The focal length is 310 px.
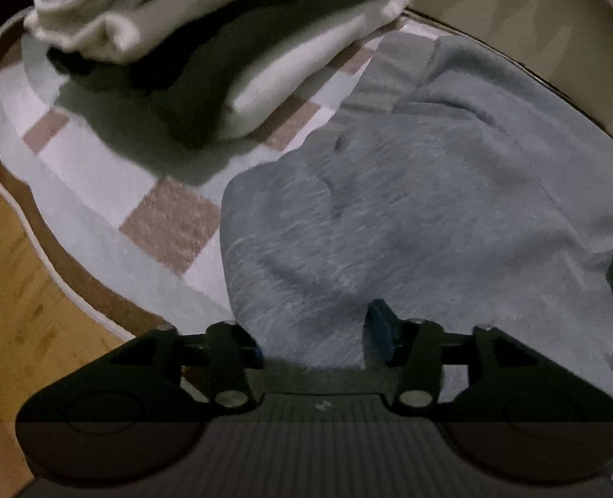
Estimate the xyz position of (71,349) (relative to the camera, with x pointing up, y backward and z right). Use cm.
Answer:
(-7.1, -16.4, -16.5)

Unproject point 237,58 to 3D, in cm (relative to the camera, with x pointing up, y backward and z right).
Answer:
(12.2, -17.1, -4.6)

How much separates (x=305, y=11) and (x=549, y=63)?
1.327ft

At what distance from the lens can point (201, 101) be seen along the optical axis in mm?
172

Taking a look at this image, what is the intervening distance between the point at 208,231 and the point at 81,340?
0.403 ft

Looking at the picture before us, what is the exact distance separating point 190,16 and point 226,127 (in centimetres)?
8.2

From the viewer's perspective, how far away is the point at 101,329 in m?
0.175

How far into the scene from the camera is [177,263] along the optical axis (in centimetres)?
19.1

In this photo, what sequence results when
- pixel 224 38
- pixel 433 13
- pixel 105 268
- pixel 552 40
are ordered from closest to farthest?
pixel 224 38 < pixel 105 268 < pixel 552 40 < pixel 433 13

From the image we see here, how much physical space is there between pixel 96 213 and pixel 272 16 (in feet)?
0.642

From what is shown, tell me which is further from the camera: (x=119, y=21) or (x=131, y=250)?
(x=131, y=250)

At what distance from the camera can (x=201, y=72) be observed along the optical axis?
160mm

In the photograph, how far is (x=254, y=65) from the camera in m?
0.184

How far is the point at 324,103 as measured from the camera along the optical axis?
0.258 metres

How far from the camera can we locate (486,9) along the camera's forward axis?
306mm

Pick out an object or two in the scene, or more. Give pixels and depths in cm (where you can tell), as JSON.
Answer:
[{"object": "checked mat", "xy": [107, 210], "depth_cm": 20.6}, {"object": "wooden floor", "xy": [18, 294]}]

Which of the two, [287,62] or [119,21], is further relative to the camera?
[287,62]

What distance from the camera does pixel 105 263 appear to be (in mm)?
189
